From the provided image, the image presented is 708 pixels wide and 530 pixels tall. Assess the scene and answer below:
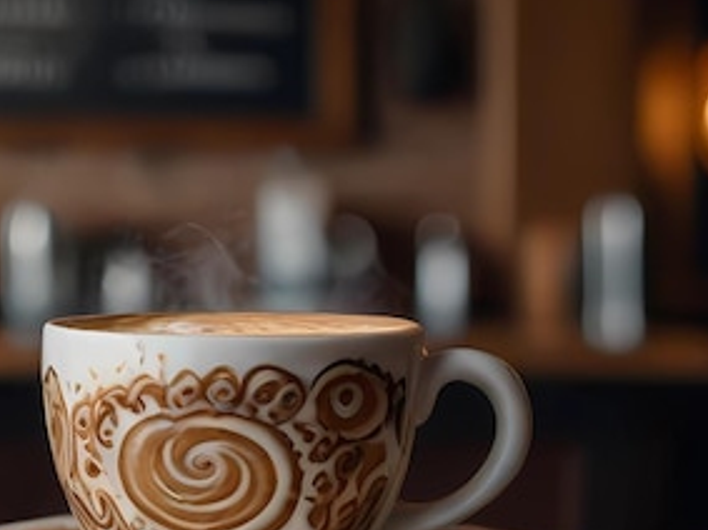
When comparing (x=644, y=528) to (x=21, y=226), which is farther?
(x=21, y=226)

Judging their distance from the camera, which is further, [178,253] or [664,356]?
[178,253]

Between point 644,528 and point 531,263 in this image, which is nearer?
point 644,528

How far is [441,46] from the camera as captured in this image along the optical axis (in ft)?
13.0

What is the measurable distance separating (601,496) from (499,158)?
3.46 feet

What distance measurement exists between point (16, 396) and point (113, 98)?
3.59 ft

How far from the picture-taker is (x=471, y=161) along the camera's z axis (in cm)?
410

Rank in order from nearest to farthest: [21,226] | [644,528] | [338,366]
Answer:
[338,366]
[644,528]
[21,226]

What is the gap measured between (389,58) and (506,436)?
3298mm

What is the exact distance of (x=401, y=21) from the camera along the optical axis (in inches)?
158

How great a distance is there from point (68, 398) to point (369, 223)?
3.28 meters

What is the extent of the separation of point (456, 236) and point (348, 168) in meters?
0.32

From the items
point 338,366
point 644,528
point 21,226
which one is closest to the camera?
point 338,366

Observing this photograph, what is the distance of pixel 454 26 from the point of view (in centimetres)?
402

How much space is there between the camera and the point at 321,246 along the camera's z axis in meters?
3.80

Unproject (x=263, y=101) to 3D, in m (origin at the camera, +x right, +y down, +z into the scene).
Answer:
(-0.21, -0.38, 4.02)

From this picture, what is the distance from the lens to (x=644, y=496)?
313 centimetres

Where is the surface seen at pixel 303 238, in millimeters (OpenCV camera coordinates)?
(-107, -56, 3760)

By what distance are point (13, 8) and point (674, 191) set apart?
2.29 metres

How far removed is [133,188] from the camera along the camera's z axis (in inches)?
159

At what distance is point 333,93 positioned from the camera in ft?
13.2

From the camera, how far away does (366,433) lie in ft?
2.59

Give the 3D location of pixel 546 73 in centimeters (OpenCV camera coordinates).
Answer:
(42, -42, 389)
